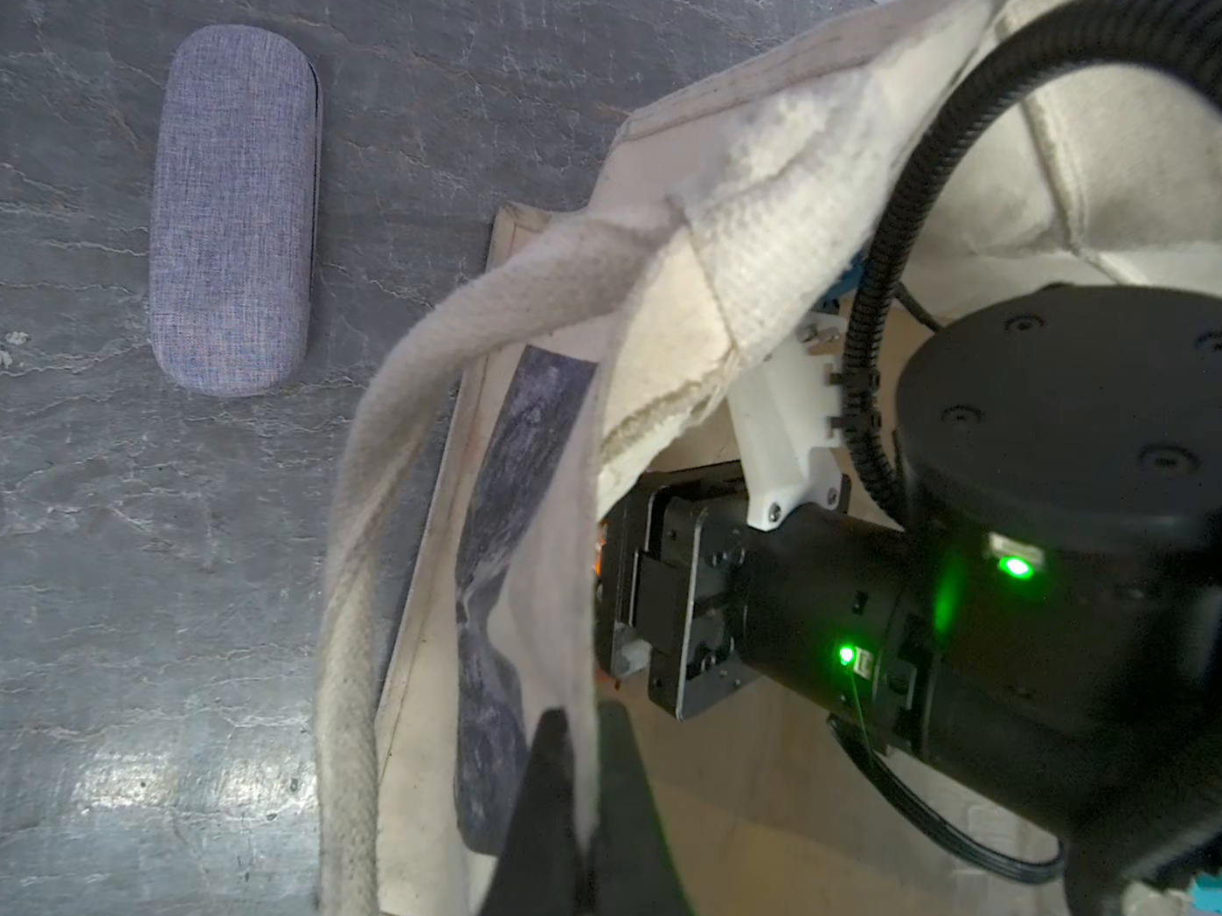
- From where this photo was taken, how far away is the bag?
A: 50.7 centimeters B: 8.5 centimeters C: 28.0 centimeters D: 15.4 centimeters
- B
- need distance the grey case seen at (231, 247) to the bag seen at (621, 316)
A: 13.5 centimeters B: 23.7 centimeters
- B
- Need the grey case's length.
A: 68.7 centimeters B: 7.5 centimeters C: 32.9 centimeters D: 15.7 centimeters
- D
